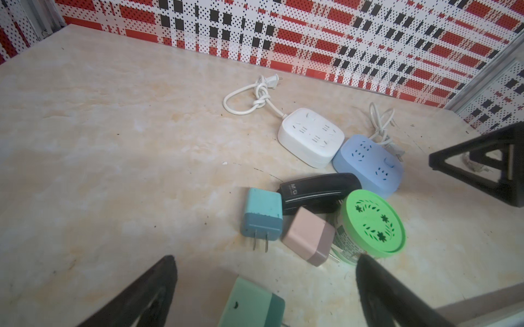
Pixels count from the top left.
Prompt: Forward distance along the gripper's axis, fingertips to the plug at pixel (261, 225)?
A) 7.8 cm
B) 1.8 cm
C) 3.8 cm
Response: A

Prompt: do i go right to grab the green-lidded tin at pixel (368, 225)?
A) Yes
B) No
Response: A

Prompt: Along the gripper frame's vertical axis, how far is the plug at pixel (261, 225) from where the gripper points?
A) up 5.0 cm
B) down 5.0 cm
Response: B

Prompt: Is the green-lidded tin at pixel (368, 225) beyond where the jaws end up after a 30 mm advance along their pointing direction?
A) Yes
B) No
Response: A

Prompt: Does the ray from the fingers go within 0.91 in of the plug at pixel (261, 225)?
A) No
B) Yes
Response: A

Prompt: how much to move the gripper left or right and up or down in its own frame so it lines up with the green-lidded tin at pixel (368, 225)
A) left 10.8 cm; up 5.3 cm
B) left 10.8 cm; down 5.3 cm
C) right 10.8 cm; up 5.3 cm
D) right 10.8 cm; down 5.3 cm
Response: D

